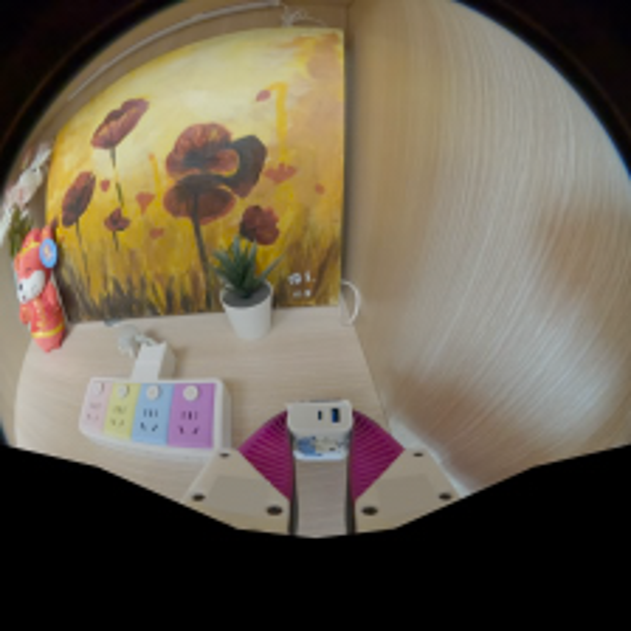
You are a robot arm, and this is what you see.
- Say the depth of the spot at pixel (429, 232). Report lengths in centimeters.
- About 13.3cm.
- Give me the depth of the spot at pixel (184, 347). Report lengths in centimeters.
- 27.2cm.
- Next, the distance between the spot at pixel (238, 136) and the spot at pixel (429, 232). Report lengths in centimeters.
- Close to 21.7cm.
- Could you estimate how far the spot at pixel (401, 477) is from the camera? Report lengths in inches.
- The camera is 3.1in from the spot at pixel (401, 477).
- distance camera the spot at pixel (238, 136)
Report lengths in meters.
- It's about 0.201m away.
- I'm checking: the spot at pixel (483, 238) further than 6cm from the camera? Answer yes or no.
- yes
